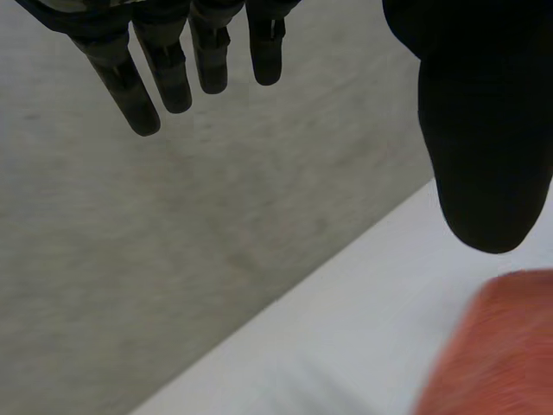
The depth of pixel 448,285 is 405 mm.
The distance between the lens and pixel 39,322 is 521 mm.
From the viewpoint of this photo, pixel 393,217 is 726 mm away.
